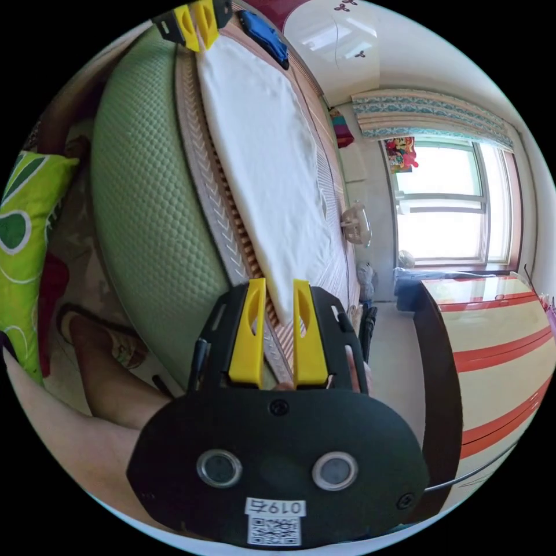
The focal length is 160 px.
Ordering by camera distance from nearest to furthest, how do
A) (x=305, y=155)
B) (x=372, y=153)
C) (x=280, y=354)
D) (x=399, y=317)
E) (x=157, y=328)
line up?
1. (x=157, y=328)
2. (x=280, y=354)
3. (x=305, y=155)
4. (x=372, y=153)
5. (x=399, y=317)

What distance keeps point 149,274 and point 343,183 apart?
2339 mm

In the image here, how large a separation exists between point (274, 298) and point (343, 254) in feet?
3.264

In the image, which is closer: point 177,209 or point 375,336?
point 177,209

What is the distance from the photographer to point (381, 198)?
202.2 cm

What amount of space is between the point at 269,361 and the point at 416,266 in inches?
136.07

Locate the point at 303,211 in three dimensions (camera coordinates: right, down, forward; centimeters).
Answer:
(7.3, -20.2, 43.2)

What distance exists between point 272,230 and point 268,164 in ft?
0.495

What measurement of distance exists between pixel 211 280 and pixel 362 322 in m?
1.113

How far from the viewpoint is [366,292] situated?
7.644ft

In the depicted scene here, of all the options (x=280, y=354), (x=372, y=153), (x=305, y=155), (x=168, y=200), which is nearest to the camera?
(x=168, y=200)

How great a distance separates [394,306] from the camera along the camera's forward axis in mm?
2609

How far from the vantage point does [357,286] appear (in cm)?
204.5

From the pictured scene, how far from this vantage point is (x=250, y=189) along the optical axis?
24.8 cm

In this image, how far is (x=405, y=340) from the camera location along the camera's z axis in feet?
6.314

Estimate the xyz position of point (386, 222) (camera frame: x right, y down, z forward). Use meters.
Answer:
(1.727, -0.961, 2.152)

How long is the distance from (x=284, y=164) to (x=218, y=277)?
0.338 meters

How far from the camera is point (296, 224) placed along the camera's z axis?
0.390m

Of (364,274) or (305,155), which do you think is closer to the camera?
(305,155)

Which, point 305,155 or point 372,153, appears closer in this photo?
point 305,155

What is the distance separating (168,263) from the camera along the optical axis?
6.56 inches

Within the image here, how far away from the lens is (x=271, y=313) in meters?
0.284

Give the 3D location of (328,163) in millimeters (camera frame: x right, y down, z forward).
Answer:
(339, -794, 889)
